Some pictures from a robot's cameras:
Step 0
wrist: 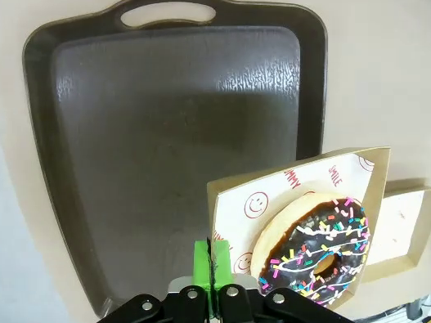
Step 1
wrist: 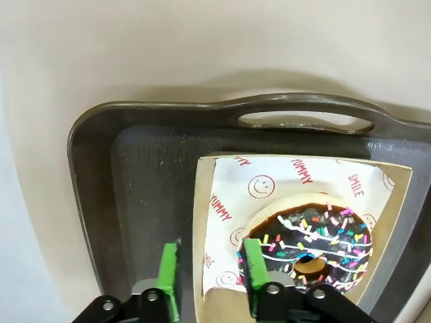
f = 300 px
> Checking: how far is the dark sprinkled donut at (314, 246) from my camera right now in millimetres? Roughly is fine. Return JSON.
{"estimate_mm": 175}
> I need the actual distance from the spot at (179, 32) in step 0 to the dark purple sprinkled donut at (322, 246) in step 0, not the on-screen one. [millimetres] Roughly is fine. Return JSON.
{"estimate_mm": 224}
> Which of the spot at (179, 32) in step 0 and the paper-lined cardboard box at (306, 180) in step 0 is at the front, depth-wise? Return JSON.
{"estimate": "paper-lined cardboard box at (306, 180) in step 0"}
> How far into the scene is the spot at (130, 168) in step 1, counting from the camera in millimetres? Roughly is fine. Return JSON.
{"estimate_mm": 201}
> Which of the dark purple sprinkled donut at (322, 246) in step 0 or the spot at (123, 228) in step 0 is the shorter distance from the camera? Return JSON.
{"estimate": "dark purple sprinkled donut at (322, 246) in step 0"}
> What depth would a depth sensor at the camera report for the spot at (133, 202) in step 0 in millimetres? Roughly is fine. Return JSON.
{"estimate_mm": 328}
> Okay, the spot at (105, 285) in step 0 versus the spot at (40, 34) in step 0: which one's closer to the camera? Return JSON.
{"estimate": "spot at (40, 34) in step 0"}
